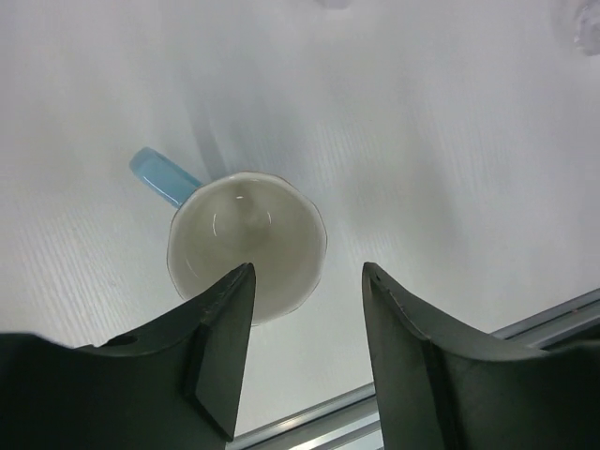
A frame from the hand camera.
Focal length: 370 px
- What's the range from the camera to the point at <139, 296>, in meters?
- about 0.295 m
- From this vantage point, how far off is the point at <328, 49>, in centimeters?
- about 30.1 cm
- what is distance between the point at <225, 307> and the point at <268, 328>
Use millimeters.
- about 230 mm
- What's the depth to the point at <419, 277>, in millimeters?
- about 345 mm
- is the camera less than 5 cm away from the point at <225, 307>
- no
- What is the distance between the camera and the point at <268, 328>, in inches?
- about 12.6 in
